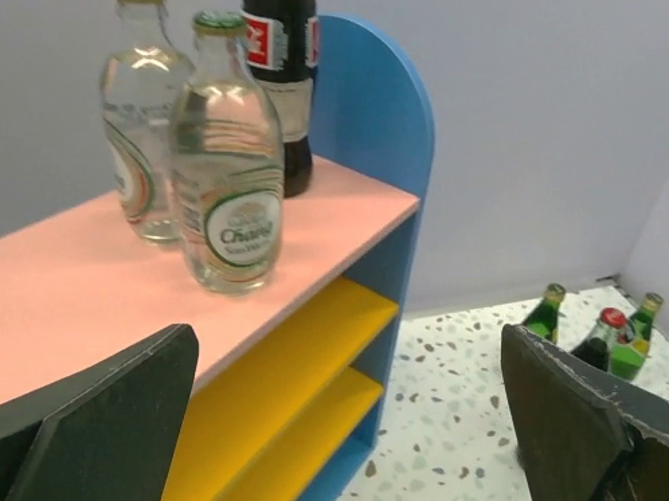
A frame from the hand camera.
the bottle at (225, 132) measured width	6.0 cm
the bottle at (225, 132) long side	16.5 cm
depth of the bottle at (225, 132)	27.6 cm
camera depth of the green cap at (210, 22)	25.8 cm
